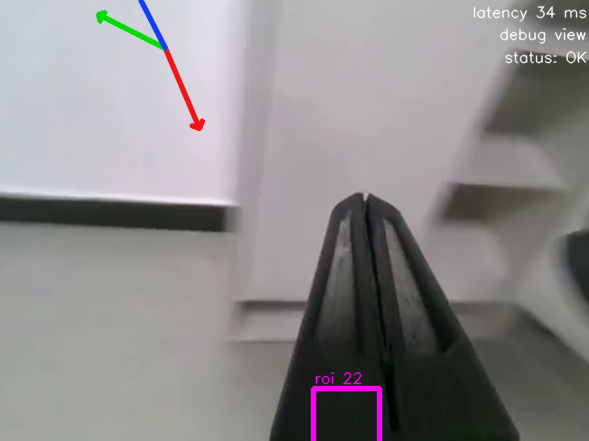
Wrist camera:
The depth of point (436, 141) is 40.5 cm.
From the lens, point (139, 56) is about 53.4 cm away.
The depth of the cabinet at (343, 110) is 36.9 cm.
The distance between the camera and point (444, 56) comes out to 35.6 cm.
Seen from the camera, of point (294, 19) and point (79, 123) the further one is point (79, 123).
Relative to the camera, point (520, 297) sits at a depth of 57.8 cm.
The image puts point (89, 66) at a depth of 53.1 cm.
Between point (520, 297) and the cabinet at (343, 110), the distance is 37.8 cm.
